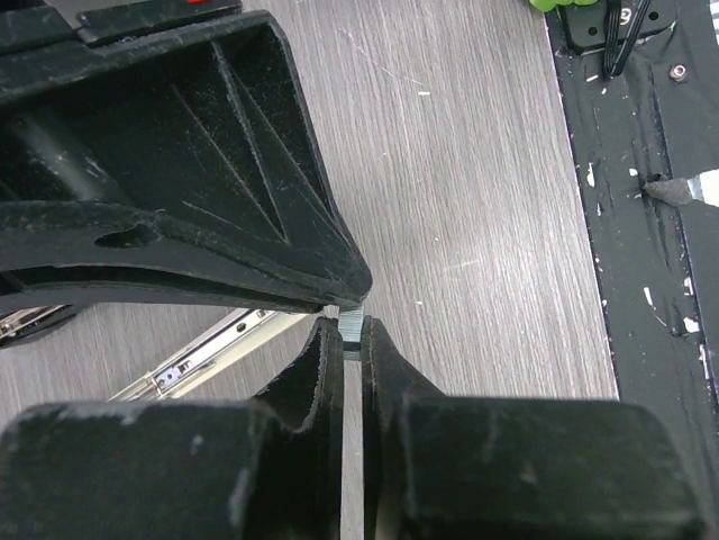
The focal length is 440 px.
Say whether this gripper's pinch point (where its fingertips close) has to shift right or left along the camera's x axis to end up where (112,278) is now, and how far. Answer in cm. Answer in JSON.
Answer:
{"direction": "left", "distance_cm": 4.9}

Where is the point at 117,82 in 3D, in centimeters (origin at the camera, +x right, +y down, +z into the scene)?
(-4.1, -3.2, 7.4)

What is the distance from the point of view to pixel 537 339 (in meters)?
0.32

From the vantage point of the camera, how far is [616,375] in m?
0.32

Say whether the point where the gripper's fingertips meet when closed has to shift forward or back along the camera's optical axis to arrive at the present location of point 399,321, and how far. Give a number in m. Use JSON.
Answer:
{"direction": "forward", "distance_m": 0.188}

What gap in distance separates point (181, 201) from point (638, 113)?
0.34m

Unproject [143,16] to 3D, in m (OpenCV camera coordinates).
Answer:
(-0.038, -0.045, 0.076)

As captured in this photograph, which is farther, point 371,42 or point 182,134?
point 371,42

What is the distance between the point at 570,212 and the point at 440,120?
0.12 m

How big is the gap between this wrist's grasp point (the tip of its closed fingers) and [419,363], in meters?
0.20

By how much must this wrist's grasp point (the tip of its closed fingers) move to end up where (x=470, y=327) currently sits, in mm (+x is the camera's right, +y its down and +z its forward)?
(85, 23, 180)

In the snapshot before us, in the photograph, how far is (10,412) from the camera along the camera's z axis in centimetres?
38.7

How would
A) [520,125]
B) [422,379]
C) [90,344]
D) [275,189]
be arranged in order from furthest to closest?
[90,344], [520,125], [275,189], [422,379]

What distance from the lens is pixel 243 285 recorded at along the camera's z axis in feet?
0.35

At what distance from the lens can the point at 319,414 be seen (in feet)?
0.22

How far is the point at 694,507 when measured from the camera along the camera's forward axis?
29 millimetres

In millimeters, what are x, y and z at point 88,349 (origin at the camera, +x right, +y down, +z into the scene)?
(-234, 66, 376)

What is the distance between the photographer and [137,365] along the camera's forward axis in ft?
1.21

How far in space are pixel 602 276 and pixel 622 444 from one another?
324 mm

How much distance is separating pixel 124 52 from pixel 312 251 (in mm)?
61

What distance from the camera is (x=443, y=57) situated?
0.33 meters

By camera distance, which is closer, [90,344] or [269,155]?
[269,155]

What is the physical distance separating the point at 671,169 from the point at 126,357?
44.6 cm

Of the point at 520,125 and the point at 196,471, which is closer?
the point at 196,471

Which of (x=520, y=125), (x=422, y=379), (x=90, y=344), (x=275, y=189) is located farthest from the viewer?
(x=90, y=344)

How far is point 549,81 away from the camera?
322 millimetres

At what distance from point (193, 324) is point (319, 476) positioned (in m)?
0.34
